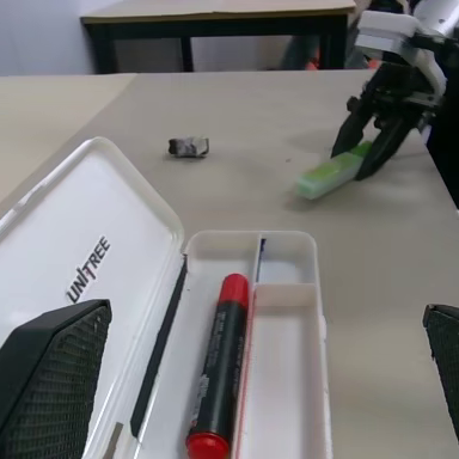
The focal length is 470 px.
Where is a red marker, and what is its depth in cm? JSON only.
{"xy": [209, 435], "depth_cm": 17.5}
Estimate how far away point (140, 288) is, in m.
0.245
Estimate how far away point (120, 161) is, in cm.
27.1
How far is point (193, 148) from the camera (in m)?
0.434
